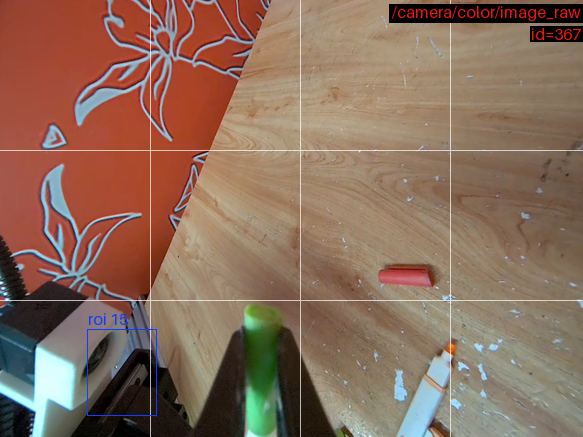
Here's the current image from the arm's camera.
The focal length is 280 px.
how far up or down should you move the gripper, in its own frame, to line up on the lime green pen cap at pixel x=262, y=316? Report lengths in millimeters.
Up: 8 millimeters
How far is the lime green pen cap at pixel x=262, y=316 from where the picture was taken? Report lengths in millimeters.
94 millimeters
